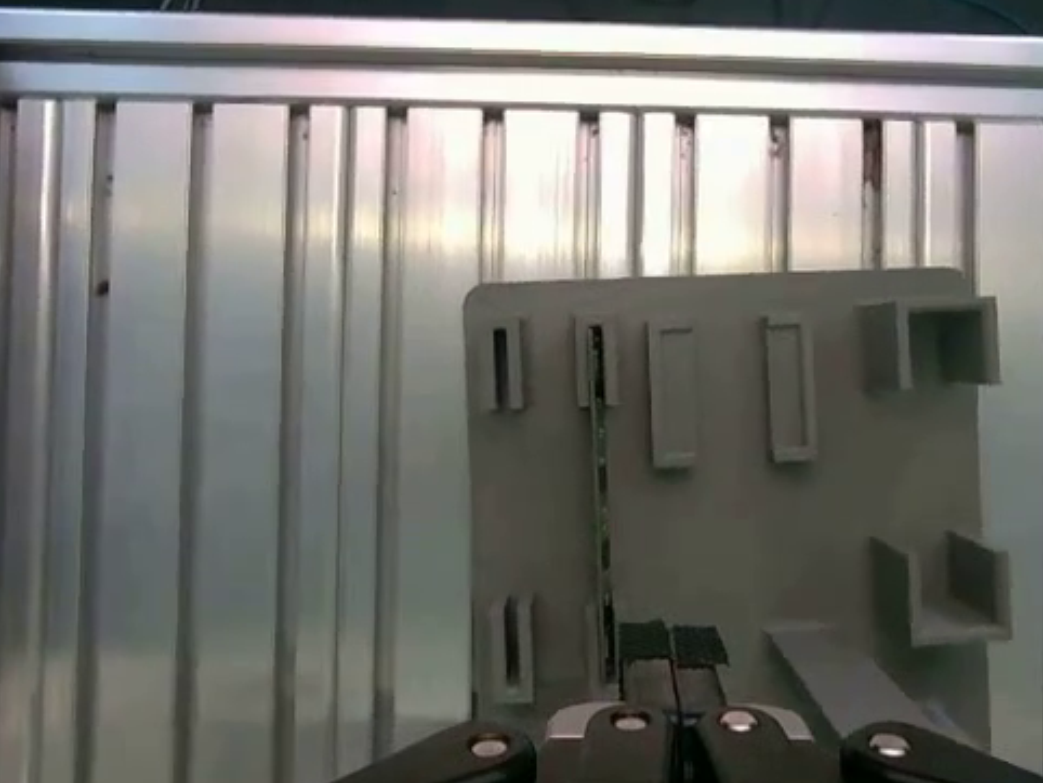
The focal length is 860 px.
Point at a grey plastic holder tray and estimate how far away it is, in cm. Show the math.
Position in the image: (790, 414)
Endpoints: (472, 515), (978, 503)
Size in pixels = √((978 − 472)² + (515 − 503)²) = 506 px
True size ≈ 20.5 cm
Depth = focal length × true size / size in pixels = 860 × 20.5 / 506 = 34.8 cm
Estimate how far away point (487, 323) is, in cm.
32.3
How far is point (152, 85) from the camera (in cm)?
34.8
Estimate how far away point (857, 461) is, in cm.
34.7
